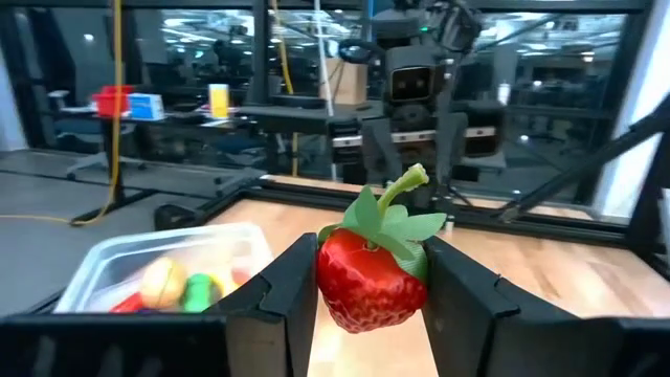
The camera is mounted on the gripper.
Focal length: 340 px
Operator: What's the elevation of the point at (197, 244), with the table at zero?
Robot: 6.0 centimeters
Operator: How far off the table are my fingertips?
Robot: 20.4 centimeters
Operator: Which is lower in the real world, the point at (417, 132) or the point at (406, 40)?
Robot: The point at (417, 132)
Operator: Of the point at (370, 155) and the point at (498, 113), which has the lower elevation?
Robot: The point at (370, 155)
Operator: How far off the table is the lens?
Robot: 25.9 centimeters
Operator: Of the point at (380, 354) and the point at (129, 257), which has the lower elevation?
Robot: The point at (380, 354)
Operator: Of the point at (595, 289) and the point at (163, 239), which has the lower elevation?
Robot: The point at (595, 289)
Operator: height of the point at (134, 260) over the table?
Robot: 4.9 centimeters
